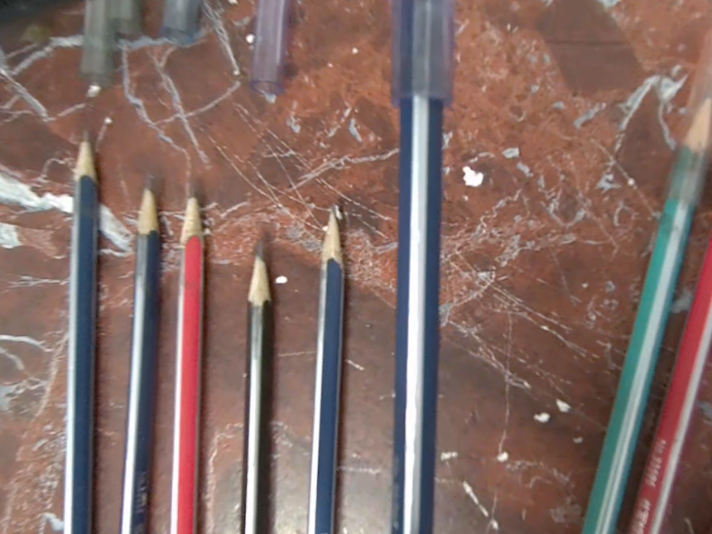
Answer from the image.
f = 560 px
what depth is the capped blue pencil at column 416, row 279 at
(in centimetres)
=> Its depth is about 8.7 cm.
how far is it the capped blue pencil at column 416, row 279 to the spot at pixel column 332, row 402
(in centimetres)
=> Just about 8.0 cm.
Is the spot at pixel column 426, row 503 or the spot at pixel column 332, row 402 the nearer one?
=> The nearer one is the spot at pixel column 426, row 503.
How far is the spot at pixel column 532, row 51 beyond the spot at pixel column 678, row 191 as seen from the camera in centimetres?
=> Depth difference is 2.4 cm.
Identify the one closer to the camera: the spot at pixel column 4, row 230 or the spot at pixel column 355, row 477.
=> The closer one is the spot at pixel column 355, row 477.
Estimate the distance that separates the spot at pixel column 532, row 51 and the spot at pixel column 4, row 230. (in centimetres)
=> ~18.8 cm
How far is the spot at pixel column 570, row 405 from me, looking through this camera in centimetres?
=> 14.4 cm, roughly.
